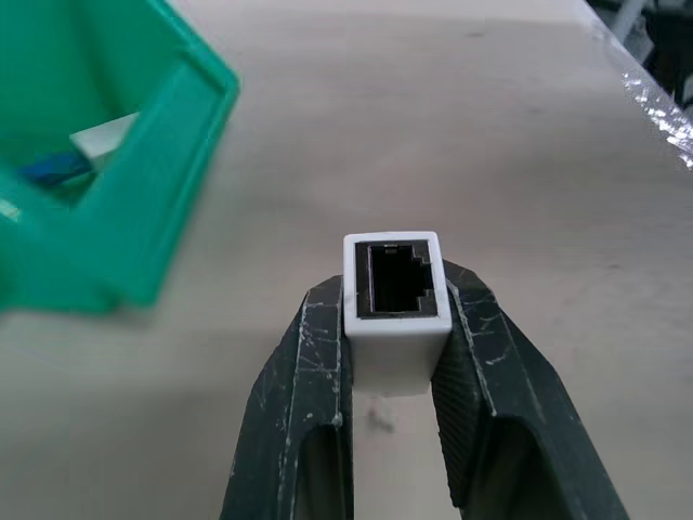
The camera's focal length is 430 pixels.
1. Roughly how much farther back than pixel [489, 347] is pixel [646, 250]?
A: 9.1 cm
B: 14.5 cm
A: 9.1 cm
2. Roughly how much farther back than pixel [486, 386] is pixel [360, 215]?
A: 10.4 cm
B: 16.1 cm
A: 10.4 cm
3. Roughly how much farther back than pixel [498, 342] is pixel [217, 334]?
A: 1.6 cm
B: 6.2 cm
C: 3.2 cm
B: 6.2 cm
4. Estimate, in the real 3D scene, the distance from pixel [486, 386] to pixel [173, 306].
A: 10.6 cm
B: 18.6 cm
A: 10.6 cm
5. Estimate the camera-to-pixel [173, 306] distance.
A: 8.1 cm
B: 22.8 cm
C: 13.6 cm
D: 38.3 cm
C: 13.6 cm
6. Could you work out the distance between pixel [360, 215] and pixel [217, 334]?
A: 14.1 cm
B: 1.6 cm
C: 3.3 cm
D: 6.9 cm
D: 6.9 cm
